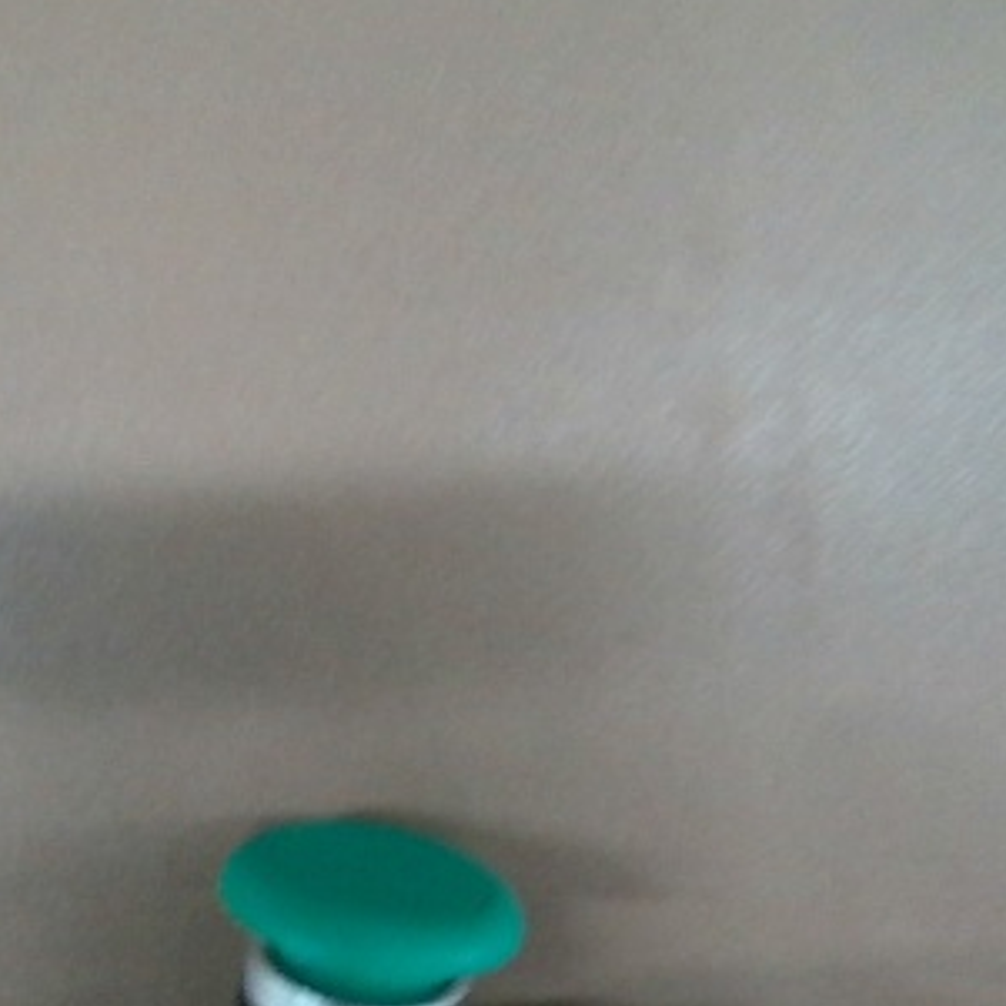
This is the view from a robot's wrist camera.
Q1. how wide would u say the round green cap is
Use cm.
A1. From the image, the width of the round green cap is estimated at 3.6 cm.

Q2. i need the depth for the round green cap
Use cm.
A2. Relative to the camera, the round green cap sits at a depth of 15.9 cm.

